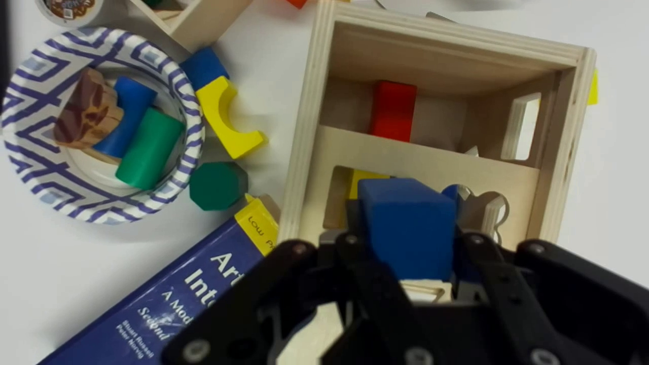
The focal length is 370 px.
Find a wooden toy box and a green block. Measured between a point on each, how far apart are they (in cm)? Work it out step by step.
Wooden toy box: pixel (480, 71), depth ≈ 21.3 cm
Green block: pixel (219, 179), depth ≈ 27.7 cm
Difference across the image ≈ 17.8 cm
Depth difference = 27.7 − 21.3 = 6.4 cm
Straight-line distance = √(difference across the image² + depth difference²) = √(17.8² + 6.4²) = 18.9 cm
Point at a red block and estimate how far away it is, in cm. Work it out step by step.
Location: (395, 95)
Edges: (372, 108), (413, 113)
Size in the image = √((413 − 372)² + (113 − 108)²) = 41 px
Actual size ≈ 3.0 cm
Depth = focal length × actual size ÷ size in the image = 370 × 3.0 ÷ 41 = 27.1 cm
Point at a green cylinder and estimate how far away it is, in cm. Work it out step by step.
Location: (160, 128)
Edges: (132, 186), (167, 115)
Size in the image = √((167 − 132)² + (186 − 115)²) = 79 px
Actual size ≈ 6.0 cm
Depth = focal length × actual size ÷ size in the image = 370 × 6.0 ÷ 79 = 28.1 cm
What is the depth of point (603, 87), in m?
0.320
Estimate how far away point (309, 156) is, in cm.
17.7
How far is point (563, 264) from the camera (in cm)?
11.2
